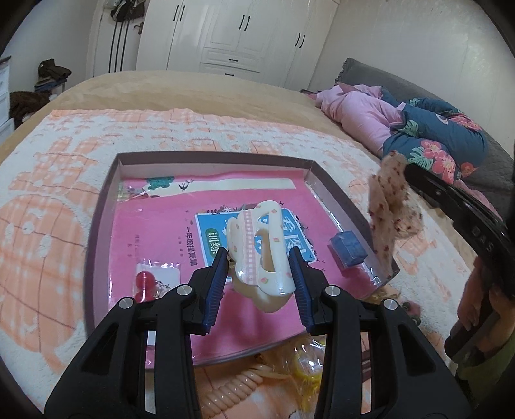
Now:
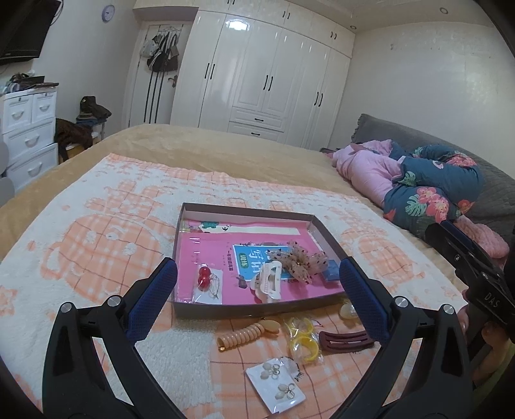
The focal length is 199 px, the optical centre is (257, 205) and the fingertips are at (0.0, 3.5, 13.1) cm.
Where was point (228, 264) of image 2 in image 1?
[188, 254]
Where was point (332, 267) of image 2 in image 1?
[352, 244]
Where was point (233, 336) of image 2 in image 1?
[212, 405]
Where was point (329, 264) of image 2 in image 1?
[348, 238]
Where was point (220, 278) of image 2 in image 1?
[174, 285]
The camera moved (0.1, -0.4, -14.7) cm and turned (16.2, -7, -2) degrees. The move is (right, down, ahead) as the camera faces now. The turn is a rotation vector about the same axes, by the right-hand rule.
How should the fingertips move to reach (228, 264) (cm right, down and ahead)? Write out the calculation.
In image 1: (188, 254)
Lens distortion: small
Corrected for the turn = (188, 254) rotated by (-16.2, 7, 2) degrees = (205, 314)
Shift in y = 314 − 264 = 50 px
Pixels from centre = 314 − 205 = 109 px
Depth = (focal length × move down − pixels from centre × move ahead) ÷ shift = (199 × (-0.4) − 109 × (-14.7)) ÷ 50 = (-79.6 − (-1602.3)) ÷ 50 = 1522.7 ÷ 50 = 30.5 cm
Right of the camera ≈ -4.6 cm
Down from the camera ≈ 9.4 cm
From the fingertips = (right, down, depth) − fingertips = (-4.6, 9.4, 30.5) − (0.0, 3.5, 13.1) = (-4.6, 5.9, 17.4) cm
If I closed now, would that point be between the fingertips? no
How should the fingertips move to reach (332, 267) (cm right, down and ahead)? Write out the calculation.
In image 1: (352, 244)
Lens distortion: small
Corrected for the turn = (352, 244) rotated by (-16.2, 7, 2) degrees = (394, 318)
Shift in x = 394 − 332 = 62 px
Pixels from centre = 394 − 257 = 137 px
Depth = (focal length × move right − pixels from centre × move ahead) ÷ shift = (199 × 0.1 − 137 × (-14.7)) ÷ 62 = (19.9 − (-2013.9)) ÷ 62 = 2033.8 ÷ 62 = 32.8 cm
Right of the camera ≈ 13.6 cm
Down from the camera ≈ 11.2 cm
From the fingertips = (right, down, depth) − fingertips = (13.6, 11.2, 32.8) − (0.0, 3.5, 13.1) = (13.6, 7.7, 19.7) cm
If I closed now, would that point be between the fingertips? no
